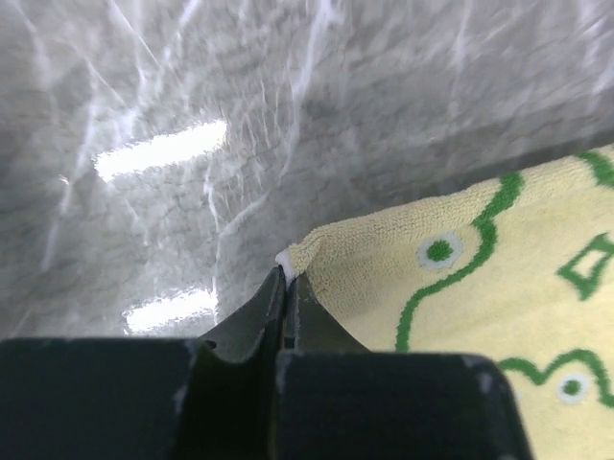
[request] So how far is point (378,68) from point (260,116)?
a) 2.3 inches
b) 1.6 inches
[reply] a
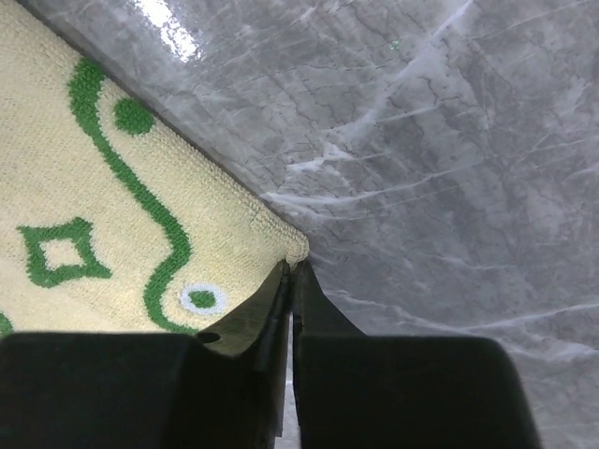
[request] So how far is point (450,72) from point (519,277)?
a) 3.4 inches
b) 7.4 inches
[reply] a
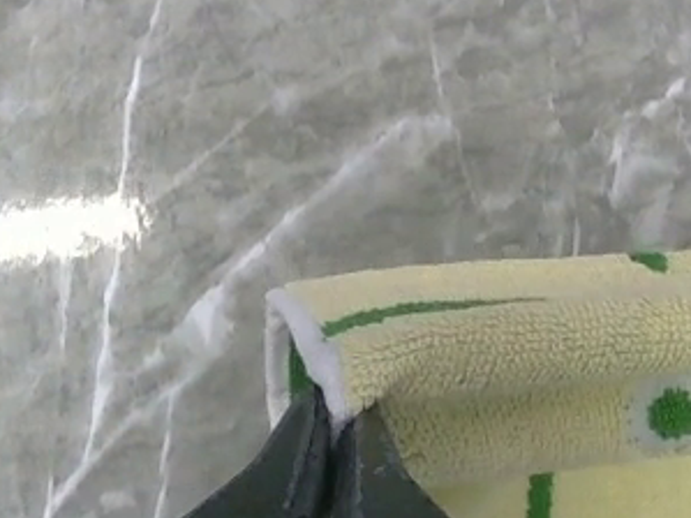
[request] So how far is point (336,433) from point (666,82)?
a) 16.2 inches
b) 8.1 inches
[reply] b
